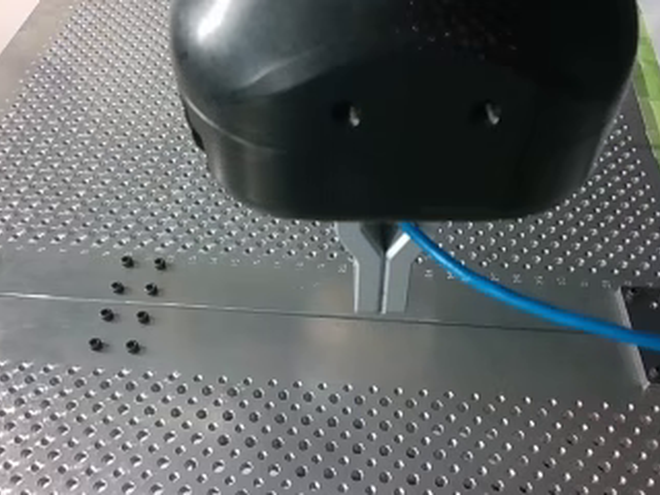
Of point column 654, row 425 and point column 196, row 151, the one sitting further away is point column 196, row 151.
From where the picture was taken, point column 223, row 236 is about 0.601 m away.
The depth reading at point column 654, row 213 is 0.629 m.
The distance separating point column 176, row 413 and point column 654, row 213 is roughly 0.495 m.
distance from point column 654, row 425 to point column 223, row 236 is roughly 0.400 m
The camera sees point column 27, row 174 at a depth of 0.657 m.
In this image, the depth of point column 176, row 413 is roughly 0.480 m.
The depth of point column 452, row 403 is 0.485 m.
